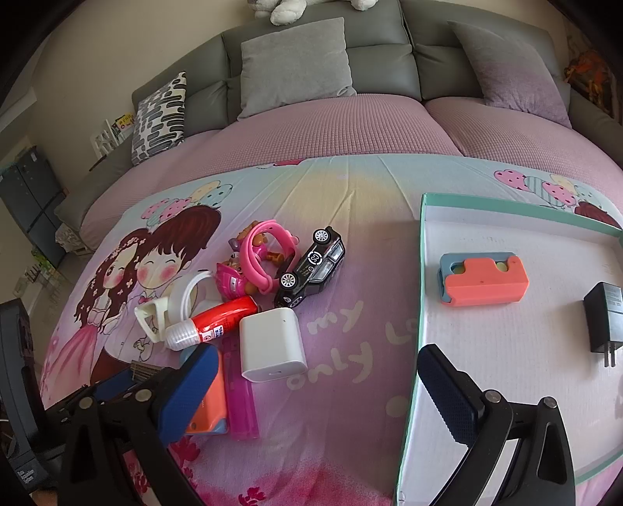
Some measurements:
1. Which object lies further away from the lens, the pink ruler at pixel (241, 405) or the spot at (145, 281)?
the spot at (145, 281)
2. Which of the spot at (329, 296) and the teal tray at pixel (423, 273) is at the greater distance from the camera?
the spot at (329, 296)
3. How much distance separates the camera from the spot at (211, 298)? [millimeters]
207 millimetres
